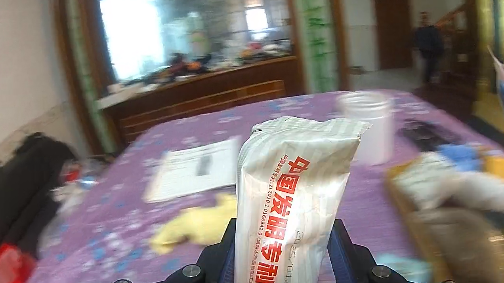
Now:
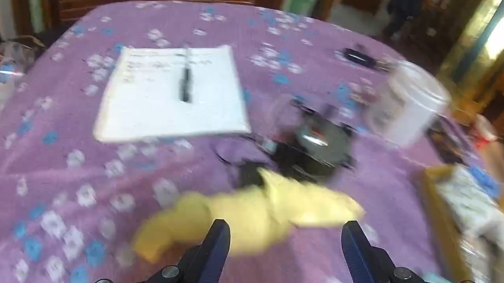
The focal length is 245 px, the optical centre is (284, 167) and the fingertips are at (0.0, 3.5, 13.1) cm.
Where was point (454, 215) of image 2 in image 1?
[407, 195]
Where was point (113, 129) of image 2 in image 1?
[158, 195]
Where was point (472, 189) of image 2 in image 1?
[430, 164]
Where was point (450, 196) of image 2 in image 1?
[404, 180]
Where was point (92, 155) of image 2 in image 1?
[143, 209]
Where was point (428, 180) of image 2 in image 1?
[390, 177]
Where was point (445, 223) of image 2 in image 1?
[404, 206]
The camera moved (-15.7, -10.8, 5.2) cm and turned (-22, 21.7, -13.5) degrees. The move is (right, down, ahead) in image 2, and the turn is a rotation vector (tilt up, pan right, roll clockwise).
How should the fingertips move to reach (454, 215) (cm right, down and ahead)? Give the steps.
In image 1: (407, 195)
Lens distortion: too large to triangulate
Depth ≈ 23.3 cm
Right of the camera ≈ 19.9 cm
Down from the camera ≈ 5.6 cm
Offset = (right, down, depth) − fingertips = (19.9, 5.6, 23.3) − (0.0, 3.5, 13.1) = (19.9, 2.1, 10.2) cm
Between the fingers? no
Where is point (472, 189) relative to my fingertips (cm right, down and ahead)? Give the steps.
In image 1: (430, 164)
Lens distortion: too large to triangulate
Depth ≈ 23.7 cm
Right of the camera ≈ 23.4 cm
Down from the camera ≈ 2.8 cm
Offset = (right, down, depth) − fingertips = (23.4, 2.8, 23.7) − (0.0, 3.5, 13.1) = (23.4, -0.7, 10.6) cm
Between the fingers? no
